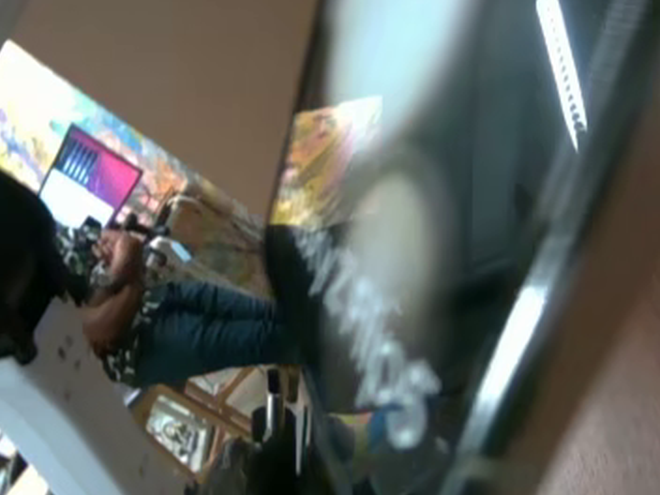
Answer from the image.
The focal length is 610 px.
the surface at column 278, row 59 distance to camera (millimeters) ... 749
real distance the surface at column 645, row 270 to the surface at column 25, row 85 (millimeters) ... 2153
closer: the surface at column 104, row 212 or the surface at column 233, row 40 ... surface at column 233, row 40
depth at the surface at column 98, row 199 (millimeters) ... 2134
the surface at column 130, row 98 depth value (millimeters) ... 753
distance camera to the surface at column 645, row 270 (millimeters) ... 398
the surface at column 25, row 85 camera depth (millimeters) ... 2044
